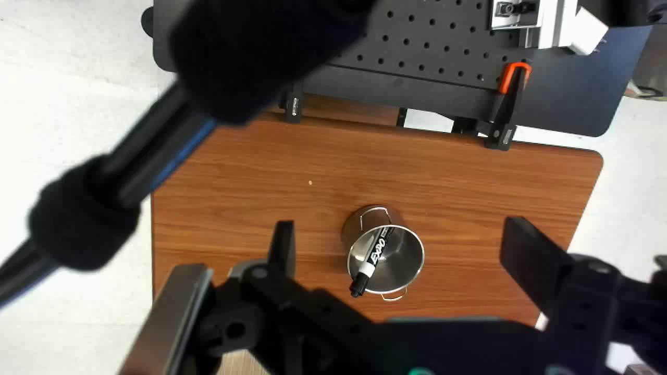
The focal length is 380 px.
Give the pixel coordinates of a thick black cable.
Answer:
(151, 151)

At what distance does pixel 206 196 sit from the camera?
1.567ft

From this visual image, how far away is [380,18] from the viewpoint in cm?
43.5

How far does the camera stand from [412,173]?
1.658ft

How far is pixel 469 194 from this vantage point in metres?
0.53

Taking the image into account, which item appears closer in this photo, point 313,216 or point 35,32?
point 313,216

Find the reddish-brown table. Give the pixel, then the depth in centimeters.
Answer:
[458, 192], 52.6 centimeters

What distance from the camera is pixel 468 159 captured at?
50.8 centimetres

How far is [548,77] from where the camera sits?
0.49 metres

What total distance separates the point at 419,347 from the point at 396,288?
434 millimetres

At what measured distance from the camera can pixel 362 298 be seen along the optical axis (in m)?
0.57

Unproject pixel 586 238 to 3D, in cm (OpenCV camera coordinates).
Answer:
(114.4, 22.4, 173.8)

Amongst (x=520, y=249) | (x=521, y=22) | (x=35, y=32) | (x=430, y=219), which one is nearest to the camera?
(x=520, y=249)

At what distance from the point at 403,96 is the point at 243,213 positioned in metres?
0.25

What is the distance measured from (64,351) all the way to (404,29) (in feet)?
6.01

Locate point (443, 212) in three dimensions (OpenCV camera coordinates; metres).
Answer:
(0.153, 0.033, 0.535)

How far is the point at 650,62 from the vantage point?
1062 millimetres

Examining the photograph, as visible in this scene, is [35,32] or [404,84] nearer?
[404,84]

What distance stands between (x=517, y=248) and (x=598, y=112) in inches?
19.21

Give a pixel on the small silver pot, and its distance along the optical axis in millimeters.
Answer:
(352, 229), 491 millimeters
